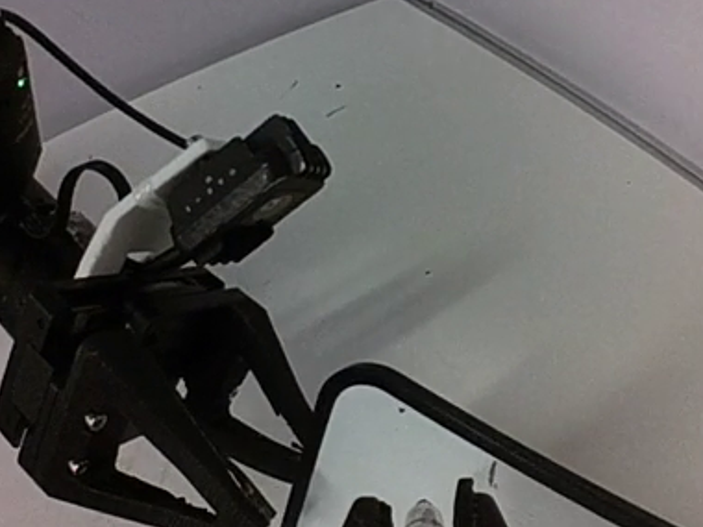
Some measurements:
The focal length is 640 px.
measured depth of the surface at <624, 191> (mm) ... 499
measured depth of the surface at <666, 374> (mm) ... 389
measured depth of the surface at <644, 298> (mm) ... 429
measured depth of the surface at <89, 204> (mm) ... 521
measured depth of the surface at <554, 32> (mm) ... 611
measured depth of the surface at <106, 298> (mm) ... 211
